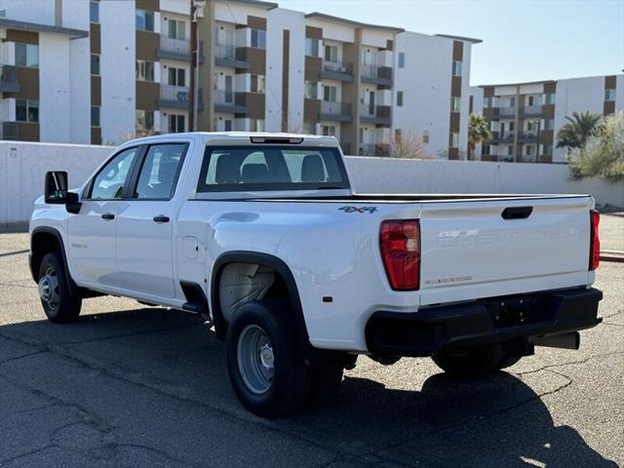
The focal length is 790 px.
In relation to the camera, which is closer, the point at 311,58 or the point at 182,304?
the point at 182,304

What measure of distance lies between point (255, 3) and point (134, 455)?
48.6 meters

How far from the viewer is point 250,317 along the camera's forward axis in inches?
219

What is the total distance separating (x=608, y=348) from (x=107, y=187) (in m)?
5.26

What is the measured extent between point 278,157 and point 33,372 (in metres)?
2.89

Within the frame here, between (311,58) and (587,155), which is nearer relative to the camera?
(587,155)

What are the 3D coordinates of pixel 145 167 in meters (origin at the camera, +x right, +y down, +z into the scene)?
(-1.58, -0.63, 7.46)

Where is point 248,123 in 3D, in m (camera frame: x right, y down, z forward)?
(-4.25, -7.37, 52.41)

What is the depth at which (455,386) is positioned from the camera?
255 inches

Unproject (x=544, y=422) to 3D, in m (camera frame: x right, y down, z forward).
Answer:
(1.64, 1.33, 5.54)

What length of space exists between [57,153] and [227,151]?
724 inches

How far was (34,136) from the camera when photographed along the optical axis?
42.3 metres

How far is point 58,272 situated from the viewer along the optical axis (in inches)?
340

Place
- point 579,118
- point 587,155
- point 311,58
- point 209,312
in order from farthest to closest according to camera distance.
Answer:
point 579,118
point 311,58
point 587,155
point 209,312

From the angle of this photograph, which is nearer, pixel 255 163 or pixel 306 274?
pixel 306 274

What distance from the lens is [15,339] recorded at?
794 centimetres

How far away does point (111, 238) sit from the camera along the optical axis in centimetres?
764

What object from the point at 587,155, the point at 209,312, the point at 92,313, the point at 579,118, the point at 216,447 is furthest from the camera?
the point at 579,118

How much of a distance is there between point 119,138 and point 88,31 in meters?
6.08

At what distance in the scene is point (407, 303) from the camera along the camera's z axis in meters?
4.70

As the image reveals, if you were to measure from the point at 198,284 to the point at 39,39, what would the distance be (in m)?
39.5

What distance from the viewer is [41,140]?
42062 millimetres

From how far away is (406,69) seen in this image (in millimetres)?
62031
